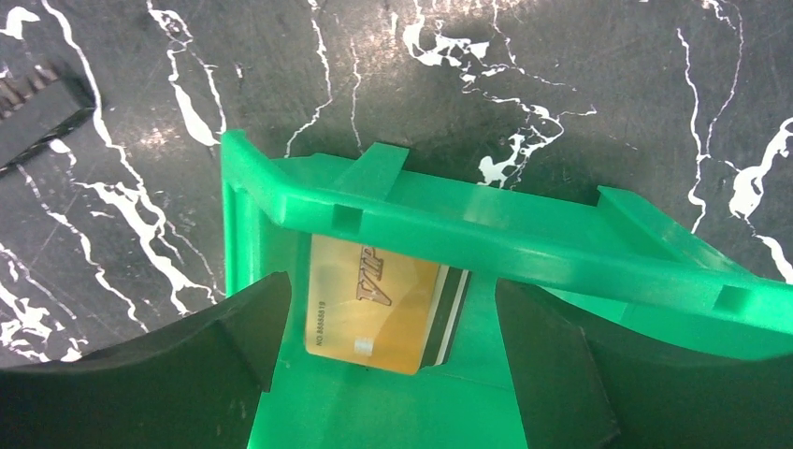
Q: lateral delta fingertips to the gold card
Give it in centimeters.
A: left by 0.9 cm
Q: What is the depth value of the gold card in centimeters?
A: 17.5 cm
